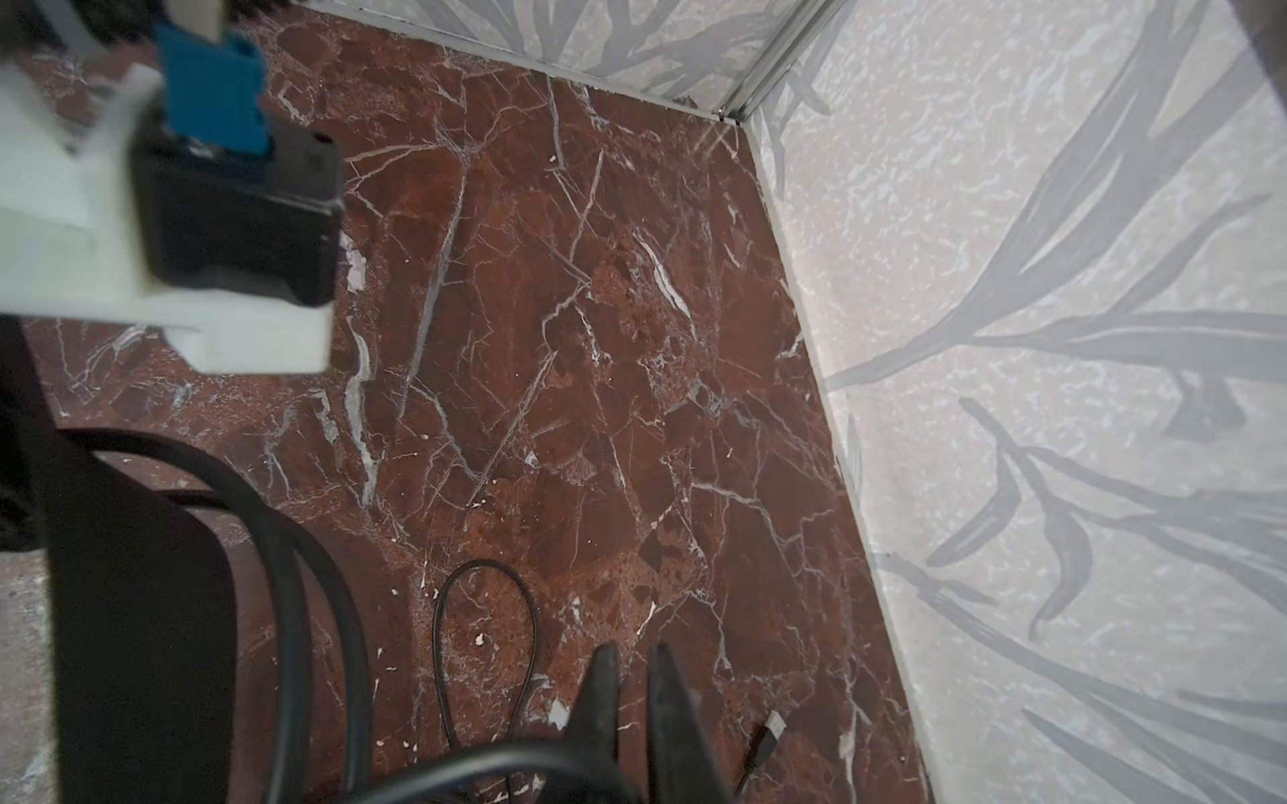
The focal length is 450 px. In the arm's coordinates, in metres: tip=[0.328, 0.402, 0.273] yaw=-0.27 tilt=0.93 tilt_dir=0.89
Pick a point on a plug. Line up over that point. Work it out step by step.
Plug: at (766, 731)
Where the gripper would land: (443, 610)
Gap right in the picture ≈ 0.274 m
Gap up in the picture ≈ -0.097 m
Picture right, in the arm's axes = (cos(yaw), sin(yaw)) = (cos(-0.27), sin(-0.27)) = (0.964, -0.267)
Picture up, in the arm's axes = (-sin(yaw), cos(yaw)) = (0.267, 0.964)
Move = gap right × picture right + gap up × picture up = 0.274 × (0.964, -0.267) + (-0.097) × (0.267, 0.964) = (0.238, -0.167) m
Target = tip + move = (0.328, 0.402) + (0.238, -0.167) = (0.566, 0.235) m
Distance to move = √(0.238² + (-0.167)²) = 0.291 m
Lined up to begin with (within 0.02 m)? 0.291 ≥ 0.02, so no
